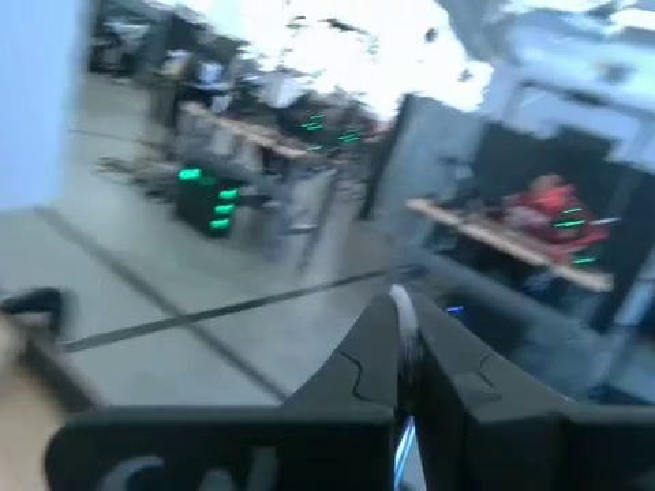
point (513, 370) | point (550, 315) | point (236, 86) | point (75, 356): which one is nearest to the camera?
point (513, 370)

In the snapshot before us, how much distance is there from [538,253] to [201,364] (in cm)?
195.6

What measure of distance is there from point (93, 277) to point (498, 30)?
10.841 feet

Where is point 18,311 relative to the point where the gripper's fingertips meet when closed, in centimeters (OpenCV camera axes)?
(-33.3, 5.0, 35.8)

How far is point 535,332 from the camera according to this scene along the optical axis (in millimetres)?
2602

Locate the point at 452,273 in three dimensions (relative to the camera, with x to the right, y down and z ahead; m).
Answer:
(0.817, 0.182, 2.866)

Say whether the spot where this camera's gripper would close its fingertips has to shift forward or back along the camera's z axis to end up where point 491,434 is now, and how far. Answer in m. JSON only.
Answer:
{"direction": "back", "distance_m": 0.059}

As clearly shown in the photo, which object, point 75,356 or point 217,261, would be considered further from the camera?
point 217,261

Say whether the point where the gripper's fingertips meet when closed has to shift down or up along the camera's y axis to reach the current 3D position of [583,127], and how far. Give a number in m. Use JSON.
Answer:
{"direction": "up", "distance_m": 0.868}

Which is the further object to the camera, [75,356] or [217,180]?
[217,180]

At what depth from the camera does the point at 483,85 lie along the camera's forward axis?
11.217 ft

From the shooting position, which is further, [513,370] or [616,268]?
[616,268]

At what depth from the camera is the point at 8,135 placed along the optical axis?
1.003 feet

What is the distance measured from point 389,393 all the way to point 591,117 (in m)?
3.654

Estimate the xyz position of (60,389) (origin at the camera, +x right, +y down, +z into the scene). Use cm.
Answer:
(-24.2, 13.1, 41.2)

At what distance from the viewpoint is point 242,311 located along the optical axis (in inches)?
95.35

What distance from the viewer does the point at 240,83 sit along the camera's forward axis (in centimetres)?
355.8

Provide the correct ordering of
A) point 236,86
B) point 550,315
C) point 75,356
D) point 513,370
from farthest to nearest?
1. point 236,86
2. point 550,315
3. point 75,356
4. point 513,370

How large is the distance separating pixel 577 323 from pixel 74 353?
8.275 ft

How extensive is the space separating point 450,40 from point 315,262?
206.2 centimetres

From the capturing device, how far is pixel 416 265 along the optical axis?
305.6 centimetres

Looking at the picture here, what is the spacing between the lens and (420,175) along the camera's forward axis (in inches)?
145.05

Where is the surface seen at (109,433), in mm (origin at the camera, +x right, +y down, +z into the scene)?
(-17, 15, 35)

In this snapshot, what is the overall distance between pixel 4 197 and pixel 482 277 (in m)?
2.812

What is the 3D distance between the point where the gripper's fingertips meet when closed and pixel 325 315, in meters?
2.623

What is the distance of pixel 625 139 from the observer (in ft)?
9.726

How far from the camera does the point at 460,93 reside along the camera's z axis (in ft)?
11.451
